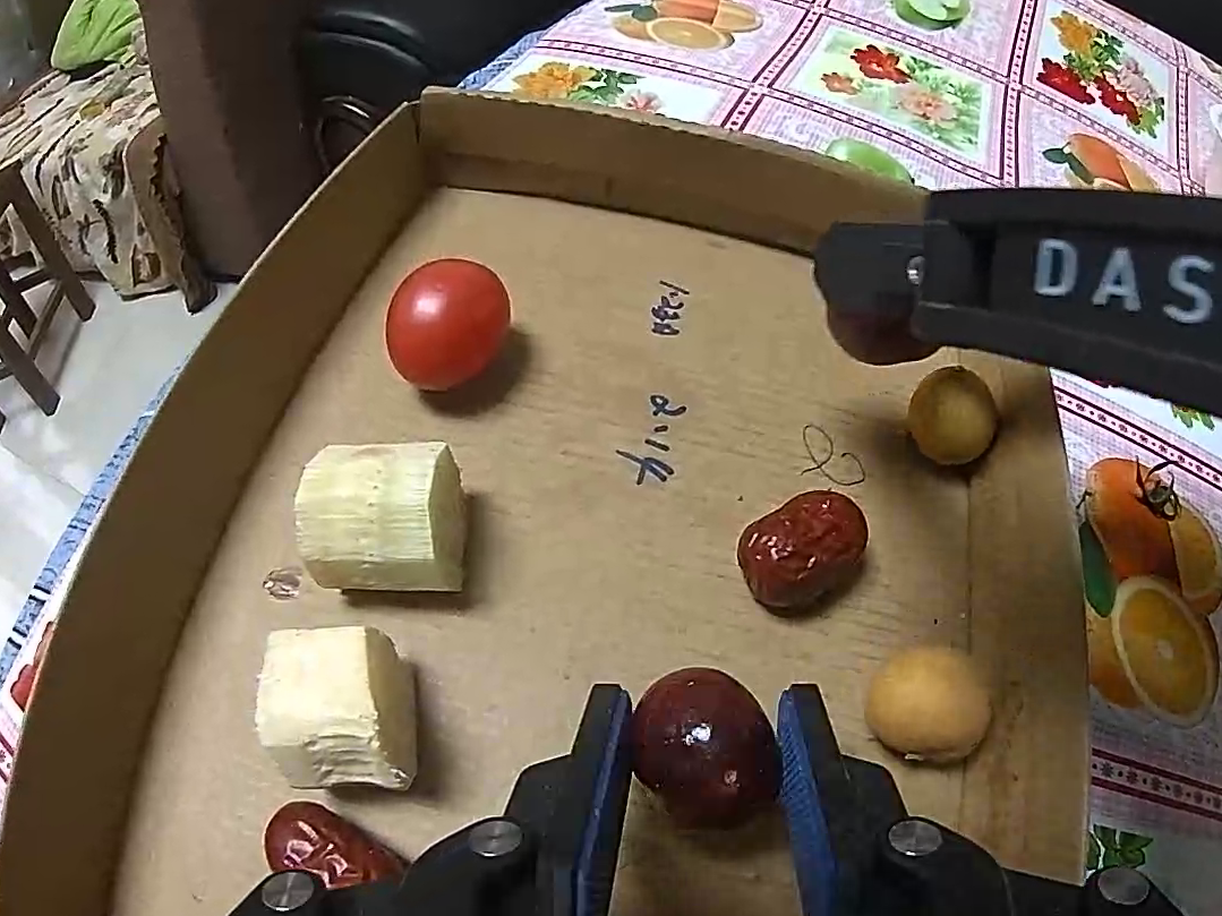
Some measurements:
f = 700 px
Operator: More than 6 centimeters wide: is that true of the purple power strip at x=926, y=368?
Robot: The camera can't see the purple power strip from here.
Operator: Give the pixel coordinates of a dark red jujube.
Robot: x=708, y=746
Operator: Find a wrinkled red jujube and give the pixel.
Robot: x=803, y=551
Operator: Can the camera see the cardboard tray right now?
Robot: yep
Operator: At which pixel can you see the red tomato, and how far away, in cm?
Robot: x=450, y=325, 15.7 centimeters
